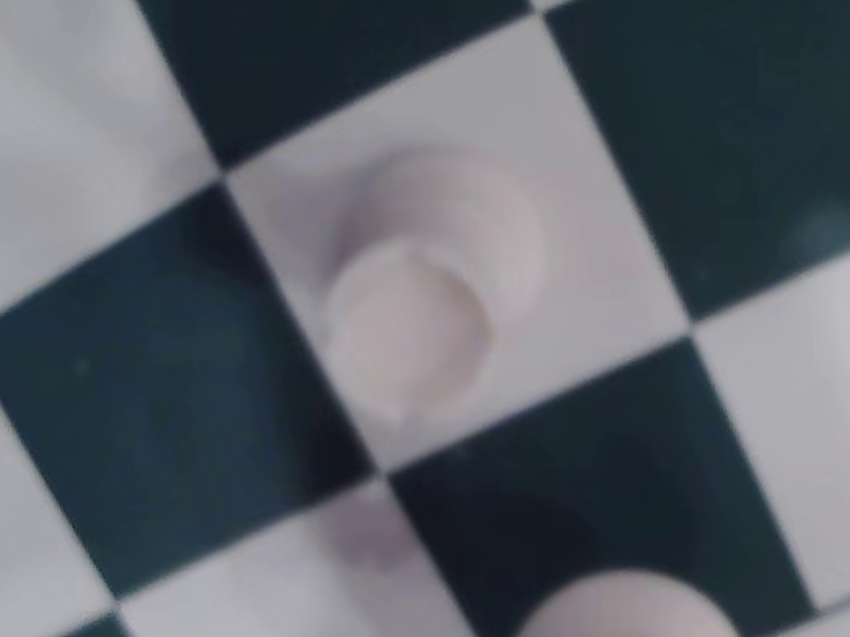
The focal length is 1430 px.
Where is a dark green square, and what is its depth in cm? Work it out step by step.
Location: (581, 542)
Edges: (463, 609), (754, 473)
Span in the image = sqrt((754 - 463)^2 + (609 - 473)^2) = 321 px
Actual span ≈ 3.5 cm
Distance = focal length * actual span / span in the image = 1430 * 3.5 / 321 = 15.6 cm
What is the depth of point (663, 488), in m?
0.152
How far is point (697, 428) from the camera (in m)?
0.149
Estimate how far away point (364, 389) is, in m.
0.114
